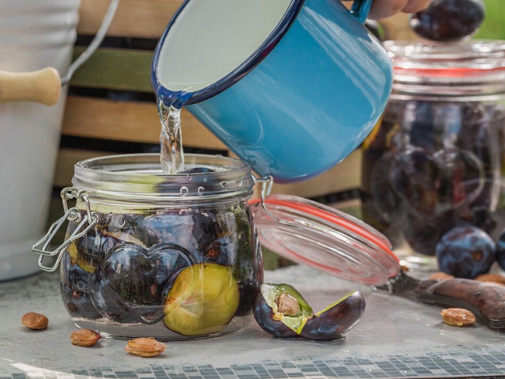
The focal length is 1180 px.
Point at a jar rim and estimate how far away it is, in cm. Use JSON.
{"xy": [161, 183], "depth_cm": 66.4}
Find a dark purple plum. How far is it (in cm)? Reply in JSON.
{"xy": [300, 315], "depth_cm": 68.8}
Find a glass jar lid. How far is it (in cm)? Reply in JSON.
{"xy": [457, 67], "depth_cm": 83.6}
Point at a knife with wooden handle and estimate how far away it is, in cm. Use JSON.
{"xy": [469, 298], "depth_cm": 72.8}
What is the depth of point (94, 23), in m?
0.851
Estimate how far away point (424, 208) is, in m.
0.841
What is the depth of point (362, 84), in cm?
71.6
